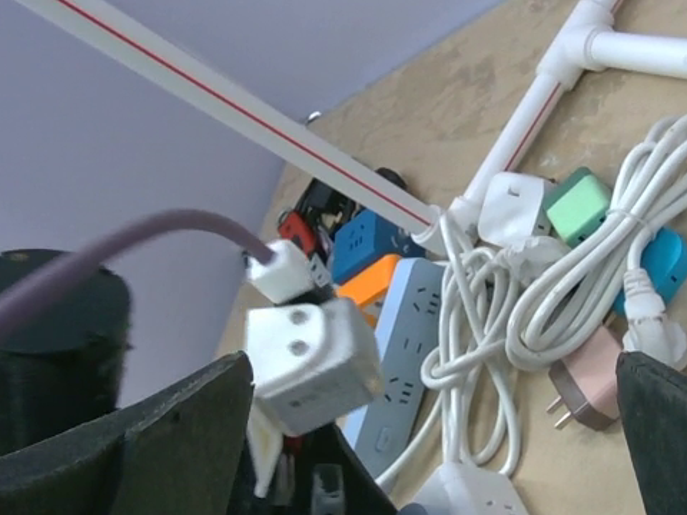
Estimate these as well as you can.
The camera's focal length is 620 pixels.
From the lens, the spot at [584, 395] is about 32.1 cm away.
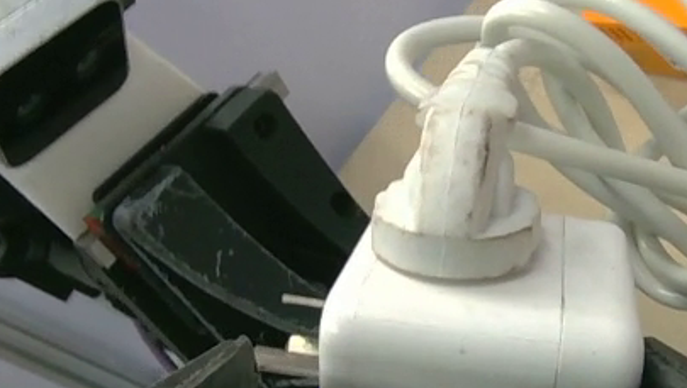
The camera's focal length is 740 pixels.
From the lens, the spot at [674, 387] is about 10.8 cm away.
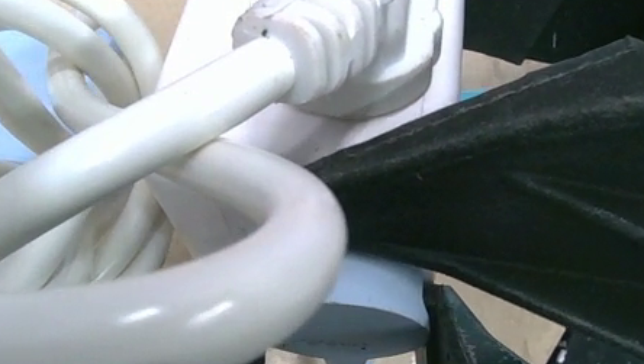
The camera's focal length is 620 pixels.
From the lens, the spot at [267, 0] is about 8.7 cm away.
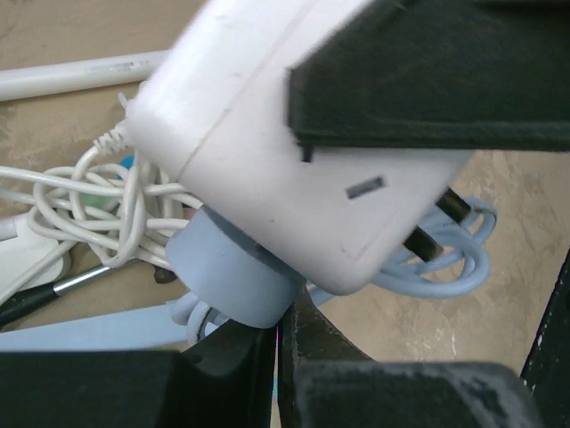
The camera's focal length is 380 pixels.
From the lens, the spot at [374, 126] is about 6.1 cm away.
